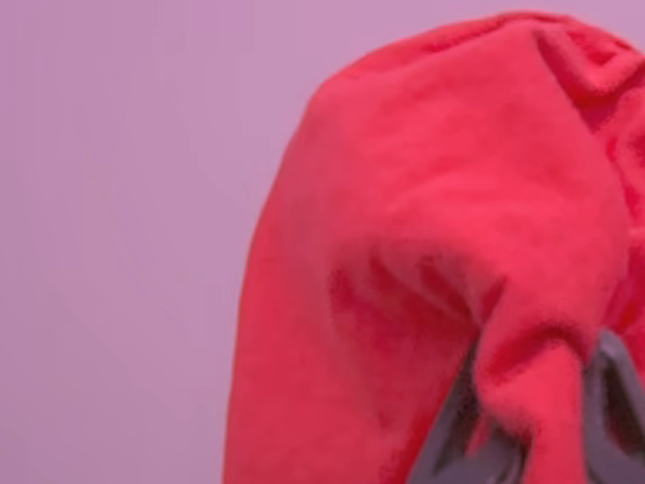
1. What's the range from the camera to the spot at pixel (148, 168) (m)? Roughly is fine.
0.53
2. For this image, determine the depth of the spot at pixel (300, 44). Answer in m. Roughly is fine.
0.58
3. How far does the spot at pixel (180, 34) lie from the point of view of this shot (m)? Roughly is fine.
0.54
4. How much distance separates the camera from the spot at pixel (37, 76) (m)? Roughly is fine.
0.50
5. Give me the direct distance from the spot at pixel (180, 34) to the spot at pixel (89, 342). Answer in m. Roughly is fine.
0.19
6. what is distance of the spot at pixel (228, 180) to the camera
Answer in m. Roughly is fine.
0.56
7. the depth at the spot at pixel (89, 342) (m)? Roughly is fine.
0.53
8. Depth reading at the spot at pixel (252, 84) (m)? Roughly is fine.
0.56
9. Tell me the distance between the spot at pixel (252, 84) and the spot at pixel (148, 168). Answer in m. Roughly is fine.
0.09
